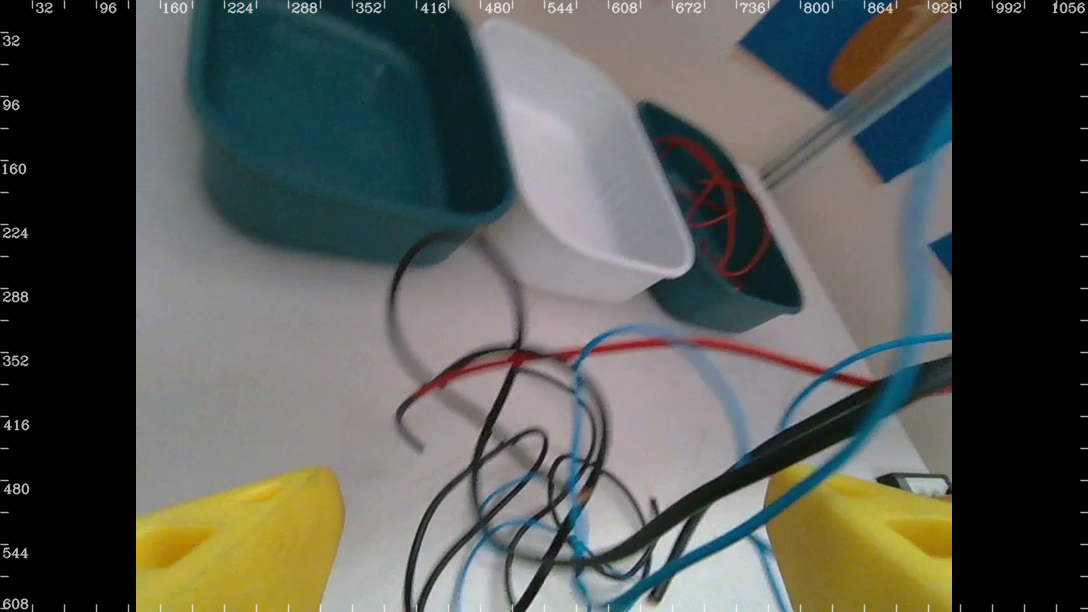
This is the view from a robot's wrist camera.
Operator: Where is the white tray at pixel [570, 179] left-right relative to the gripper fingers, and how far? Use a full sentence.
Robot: Taken left-right from the claw, the white tray at pixel [570, 179] is located 19 mm right.
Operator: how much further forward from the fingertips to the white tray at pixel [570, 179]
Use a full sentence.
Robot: Projected onto the approach axis, the distance from the fingertips to the white tray at pixel [570, 179] comes to 401 mm.
